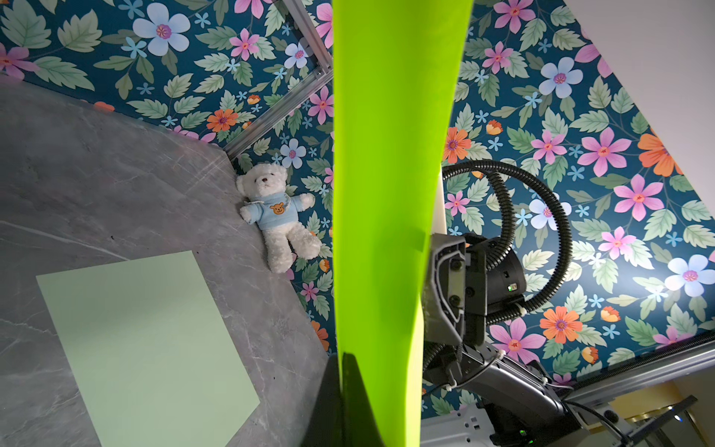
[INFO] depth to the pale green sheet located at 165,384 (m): 0.353
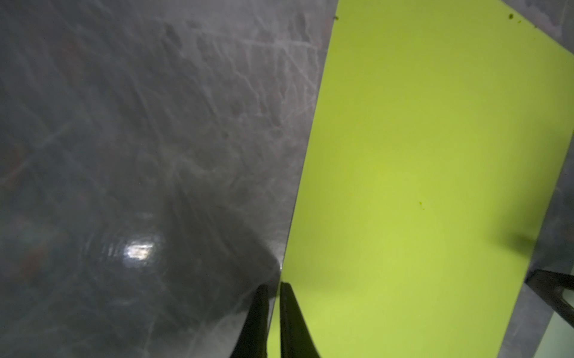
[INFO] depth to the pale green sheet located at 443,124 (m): 0.108
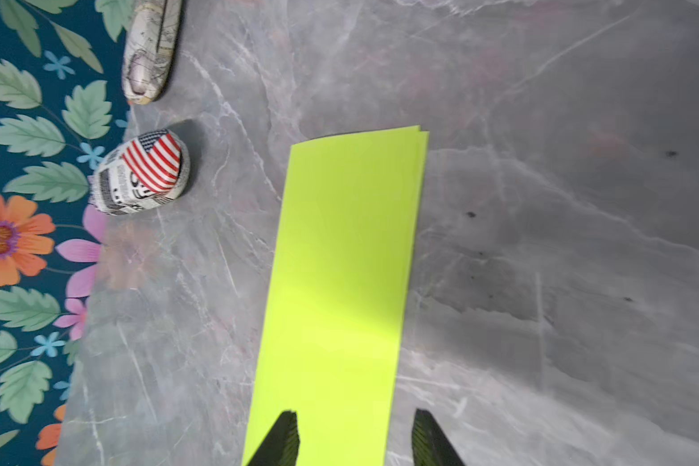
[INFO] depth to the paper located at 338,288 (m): 0.195
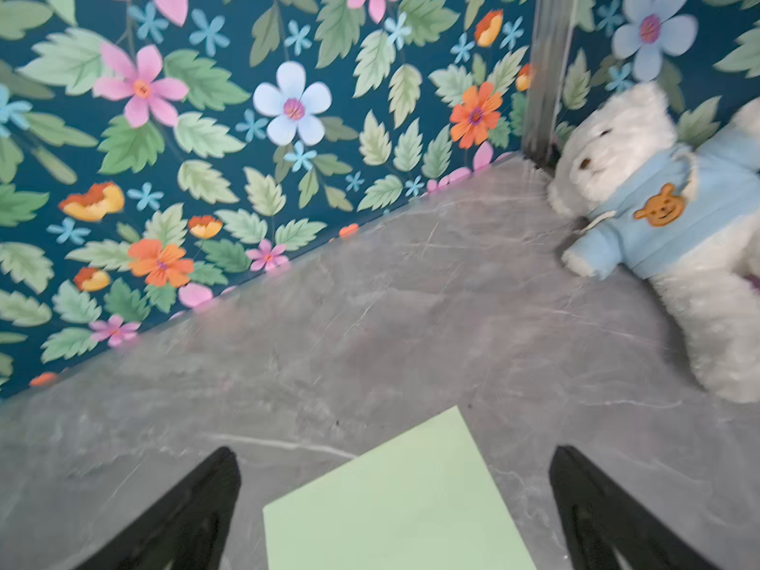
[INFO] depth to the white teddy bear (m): 0.306
